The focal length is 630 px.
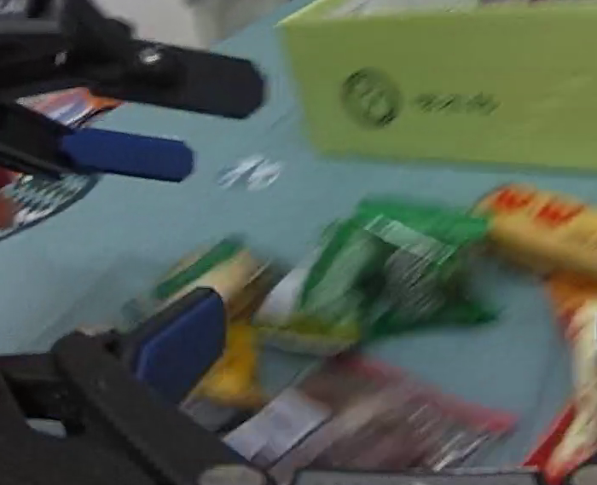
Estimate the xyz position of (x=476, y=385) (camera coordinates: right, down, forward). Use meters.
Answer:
(0.063, 0.054, 0.222)

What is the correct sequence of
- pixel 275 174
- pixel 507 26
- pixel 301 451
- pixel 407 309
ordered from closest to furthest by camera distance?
pixel 301 451, pixel 407 309, pixel 507 26, pixel 275 174

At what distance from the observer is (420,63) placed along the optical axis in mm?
316

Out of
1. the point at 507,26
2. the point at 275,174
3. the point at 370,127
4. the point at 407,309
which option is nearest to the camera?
the point at 407,309

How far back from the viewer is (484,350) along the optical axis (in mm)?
234

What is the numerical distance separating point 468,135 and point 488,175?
0.078 ft

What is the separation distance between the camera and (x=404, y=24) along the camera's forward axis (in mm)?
306

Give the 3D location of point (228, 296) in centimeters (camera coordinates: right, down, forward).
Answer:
(-3.1, 2.4, 28.3)

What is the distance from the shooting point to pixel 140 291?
0.336m

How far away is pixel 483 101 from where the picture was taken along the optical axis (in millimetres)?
308

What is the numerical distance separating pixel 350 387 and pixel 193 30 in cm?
70.8

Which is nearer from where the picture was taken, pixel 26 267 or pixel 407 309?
pixel 407 309

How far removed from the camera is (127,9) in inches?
34.44

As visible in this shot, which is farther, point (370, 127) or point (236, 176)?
point (236, 176)

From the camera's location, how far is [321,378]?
236 millimetres

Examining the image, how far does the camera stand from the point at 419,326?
255 millimetres

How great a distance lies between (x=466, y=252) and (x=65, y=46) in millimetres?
163

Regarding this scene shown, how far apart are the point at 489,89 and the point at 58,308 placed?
0.877 feet

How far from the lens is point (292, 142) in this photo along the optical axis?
0.431 meters

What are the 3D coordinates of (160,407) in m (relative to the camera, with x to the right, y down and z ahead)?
(-0.017, 0.021, 0.076)

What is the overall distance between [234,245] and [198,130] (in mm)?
216

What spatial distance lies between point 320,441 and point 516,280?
11.7 cm

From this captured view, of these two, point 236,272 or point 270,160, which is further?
point 270,160
